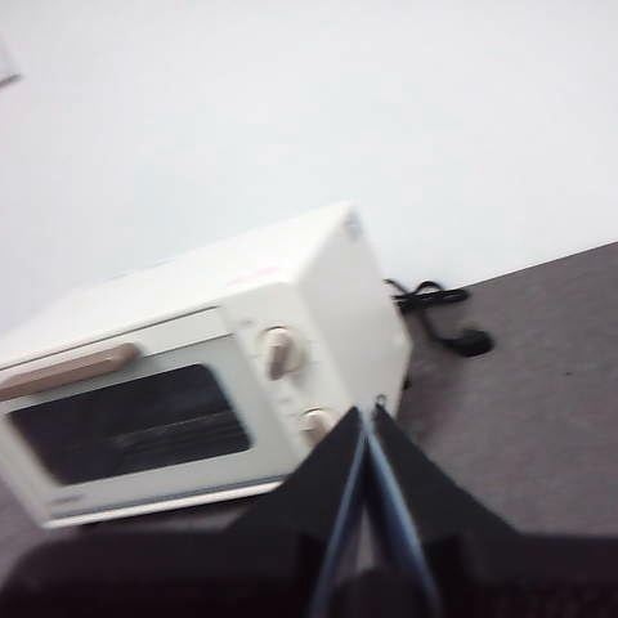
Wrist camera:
The beige bar handle on the left side of the tool?
yes
What's the forward offset of the beige bar handle from the fingertips along the tool axis?
275 mm
